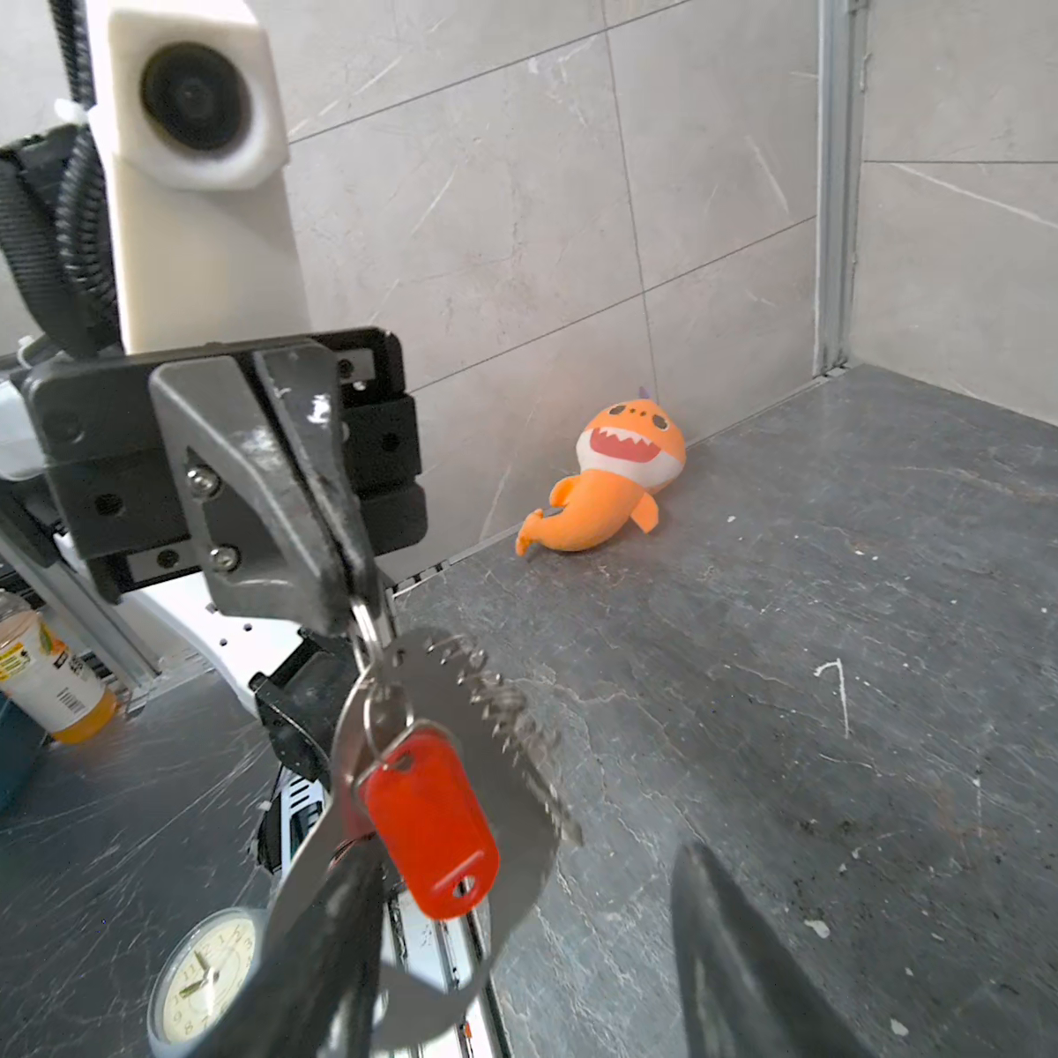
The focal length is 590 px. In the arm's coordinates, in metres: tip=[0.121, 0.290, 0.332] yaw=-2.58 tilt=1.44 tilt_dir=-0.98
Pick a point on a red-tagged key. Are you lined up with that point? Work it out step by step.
Red-tagged key: at (430, 825)
Going straight down, the gripper lands: below the image
Gap right in the image ≈ -0.023 m
Gap up in the image ≈ 0.018 m
Image right, in the arm's axes = (cos(yaw), sin(yaw)) = (cos(-2.58), sin(-2.58)) = (-0.846, -0.533)
Image up, in the arm's axes = (-sin(yaw), cos(yaw)) = (0.533, -0.846)
Move = gap right · image right + gap up · image up = -0.023 · (-0.846, -0.533) + 0.018 · (0.533, -0.846) = (0.029, -0.003) m
Goal = tip + move = (0.121, 0.290) + (0.029, -0.003) = (0.150, 0.287) m
Length of the move = √(0.029² + (-0.003)²) = 0.029 m
Lined up (within 0.02 m)? 0.029 ≥ 0.02, so no
